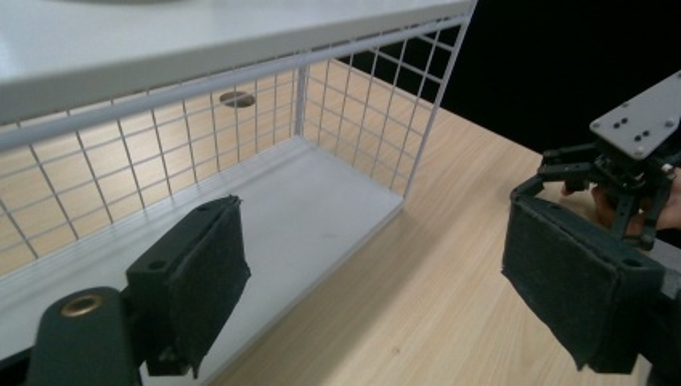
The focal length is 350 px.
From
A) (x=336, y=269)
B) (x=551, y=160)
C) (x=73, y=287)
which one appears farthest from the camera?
(x=551, y=160)

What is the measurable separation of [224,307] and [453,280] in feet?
0.876

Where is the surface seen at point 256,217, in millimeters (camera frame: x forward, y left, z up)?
(311, 75, -22)

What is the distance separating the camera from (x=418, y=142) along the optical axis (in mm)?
482

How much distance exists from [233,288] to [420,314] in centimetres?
22.4

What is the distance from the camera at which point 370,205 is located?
34.8 cm

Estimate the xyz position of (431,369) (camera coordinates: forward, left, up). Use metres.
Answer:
(0.250, -0.065, -0.126)

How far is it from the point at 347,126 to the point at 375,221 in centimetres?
19.6

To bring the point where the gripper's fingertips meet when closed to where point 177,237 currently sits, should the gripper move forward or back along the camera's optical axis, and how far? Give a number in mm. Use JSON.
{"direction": "back", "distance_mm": 38}

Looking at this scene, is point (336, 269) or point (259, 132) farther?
point (259, 132)

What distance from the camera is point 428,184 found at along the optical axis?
417 millimetres

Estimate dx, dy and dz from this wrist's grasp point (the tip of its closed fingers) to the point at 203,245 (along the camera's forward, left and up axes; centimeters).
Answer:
(-3.8, 3.9, -0.4)

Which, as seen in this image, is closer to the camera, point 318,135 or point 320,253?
point 320,253

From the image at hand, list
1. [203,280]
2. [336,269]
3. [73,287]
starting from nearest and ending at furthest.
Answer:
[203,280] < [73,287] < [336,269]

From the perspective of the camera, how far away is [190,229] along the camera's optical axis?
79 millimetres

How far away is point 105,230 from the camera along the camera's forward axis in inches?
10.81

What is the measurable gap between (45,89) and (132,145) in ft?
1.118

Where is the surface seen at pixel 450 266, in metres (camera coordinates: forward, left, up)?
(0.325, -0.103, -0.068)

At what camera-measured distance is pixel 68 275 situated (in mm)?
241

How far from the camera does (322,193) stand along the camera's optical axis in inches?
13.75

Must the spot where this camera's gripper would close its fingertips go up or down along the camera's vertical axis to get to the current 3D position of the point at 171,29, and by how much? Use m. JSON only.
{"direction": "up", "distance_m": 0.059}

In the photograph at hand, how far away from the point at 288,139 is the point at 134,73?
323 mm

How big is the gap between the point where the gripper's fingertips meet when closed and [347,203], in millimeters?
231

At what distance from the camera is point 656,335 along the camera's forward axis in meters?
0.061

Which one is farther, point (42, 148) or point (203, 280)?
point (42, 148)

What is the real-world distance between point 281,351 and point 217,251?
188mm

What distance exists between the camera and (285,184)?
0.352 m
